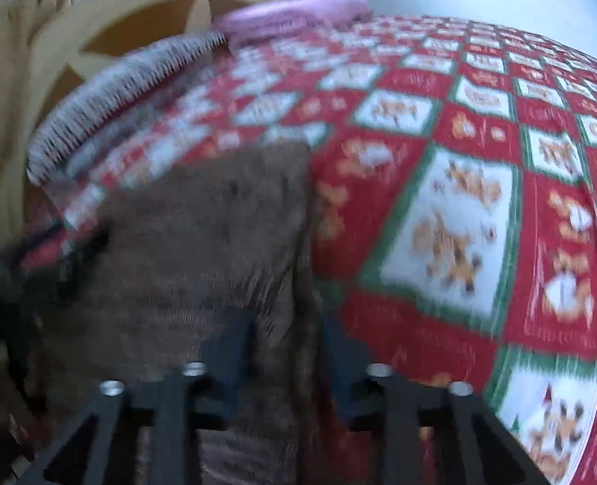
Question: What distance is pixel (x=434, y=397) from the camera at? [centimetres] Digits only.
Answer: 6.7

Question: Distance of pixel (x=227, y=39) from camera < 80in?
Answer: Yep.

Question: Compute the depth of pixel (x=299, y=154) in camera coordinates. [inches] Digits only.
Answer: 7.3

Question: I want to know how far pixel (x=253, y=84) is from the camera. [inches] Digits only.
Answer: 17.9

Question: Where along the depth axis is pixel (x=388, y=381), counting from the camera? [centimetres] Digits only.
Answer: 7.1

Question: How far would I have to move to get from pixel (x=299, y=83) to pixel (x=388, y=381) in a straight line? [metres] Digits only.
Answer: 0.438

